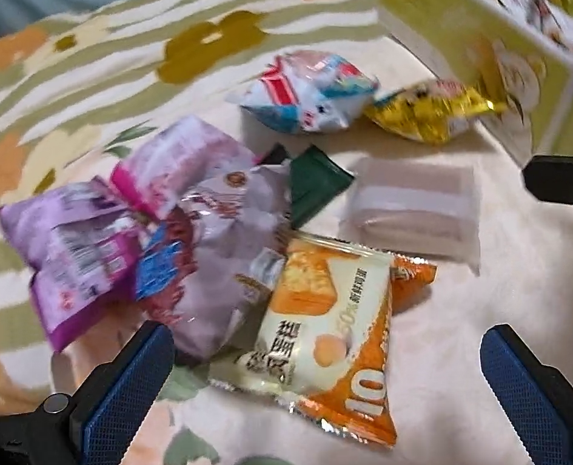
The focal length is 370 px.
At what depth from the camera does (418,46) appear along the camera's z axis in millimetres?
390

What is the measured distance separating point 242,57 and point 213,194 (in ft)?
2.117

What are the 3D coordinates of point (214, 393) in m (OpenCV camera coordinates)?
(-0.051, 0.110, 0.236)

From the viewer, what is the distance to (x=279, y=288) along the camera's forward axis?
209 mm

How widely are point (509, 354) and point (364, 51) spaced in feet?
1.429

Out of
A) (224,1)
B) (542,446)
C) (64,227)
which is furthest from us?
(224,1)

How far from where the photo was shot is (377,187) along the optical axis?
267 millimetres

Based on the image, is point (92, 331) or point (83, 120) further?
point (83, 120)

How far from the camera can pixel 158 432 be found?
0.732ft

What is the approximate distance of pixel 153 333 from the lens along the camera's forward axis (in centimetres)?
10.3

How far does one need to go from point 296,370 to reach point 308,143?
218mm

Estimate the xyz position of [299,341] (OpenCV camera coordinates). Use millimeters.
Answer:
(6, 56, 187)

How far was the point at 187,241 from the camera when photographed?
0.202 meters

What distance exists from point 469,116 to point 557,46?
10.2 centimetres

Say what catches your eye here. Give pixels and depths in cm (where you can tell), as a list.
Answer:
- green box [457, 32]: 30.5 cm
- striped flower blanket [87, 51]: 82.4 cm
- dark green packet [318, 184]: 30.4 cm
- clear pale packet [415, 208]
- gold packet [427, 108]: 28.9 cm

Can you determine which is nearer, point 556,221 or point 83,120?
point 556,221

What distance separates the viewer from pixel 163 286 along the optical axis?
0.196m

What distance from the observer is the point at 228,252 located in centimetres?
20.2
